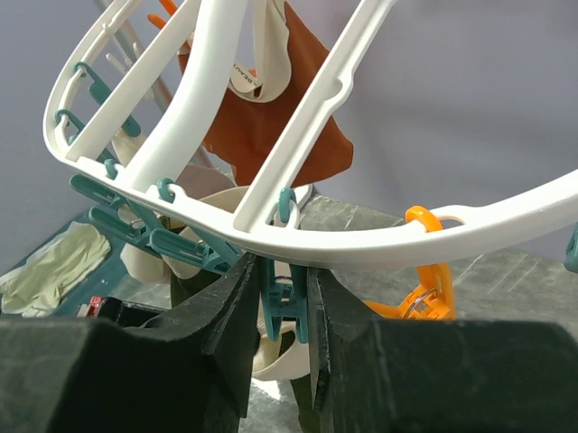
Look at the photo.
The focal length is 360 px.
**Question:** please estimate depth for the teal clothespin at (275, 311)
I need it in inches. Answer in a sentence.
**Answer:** The teal clothespin at (275, 311) appears at a camera distance of 5.7in.

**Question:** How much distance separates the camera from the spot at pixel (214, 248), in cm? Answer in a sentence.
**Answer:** The estimated depth of the spot at pixel (214, 248) from the camera is 18.4cm.

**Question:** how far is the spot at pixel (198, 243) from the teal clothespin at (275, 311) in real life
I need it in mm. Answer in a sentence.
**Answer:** The real-world distance between the teal clothespin at (275, 311) and the spot at pixel (198, 243) is approximately 69mm.

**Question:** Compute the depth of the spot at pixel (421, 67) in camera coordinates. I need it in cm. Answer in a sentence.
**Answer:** Measured from the camera, the spot at pixel (421, 67) is 42.8cm away.

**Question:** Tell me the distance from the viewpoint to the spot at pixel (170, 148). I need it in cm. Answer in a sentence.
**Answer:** Relative to the camera, the spot at pixel (170, 148) sits at a depth of 17.7cm.

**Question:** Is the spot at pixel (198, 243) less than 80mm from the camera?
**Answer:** no

